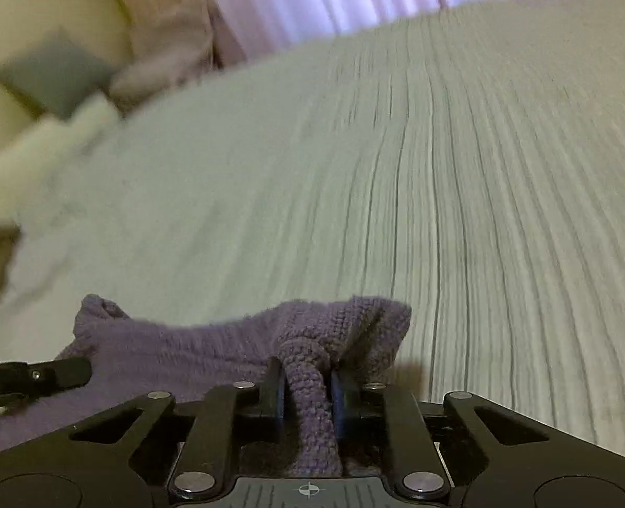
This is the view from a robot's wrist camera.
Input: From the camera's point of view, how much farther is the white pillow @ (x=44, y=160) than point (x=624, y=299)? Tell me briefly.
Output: 814 millimetres, approximately.
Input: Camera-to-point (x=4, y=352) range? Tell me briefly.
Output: 409 millimetres.
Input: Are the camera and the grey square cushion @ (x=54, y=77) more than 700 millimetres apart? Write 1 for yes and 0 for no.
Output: 1
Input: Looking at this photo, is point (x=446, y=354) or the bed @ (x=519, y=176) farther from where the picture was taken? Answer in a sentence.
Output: The bed @ (x=519, y=176) is more distant.
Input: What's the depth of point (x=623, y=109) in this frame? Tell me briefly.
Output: Maybe 349 millimetres.
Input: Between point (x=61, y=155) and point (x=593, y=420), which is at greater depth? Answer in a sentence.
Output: I'd go with point (x=61, y=155).
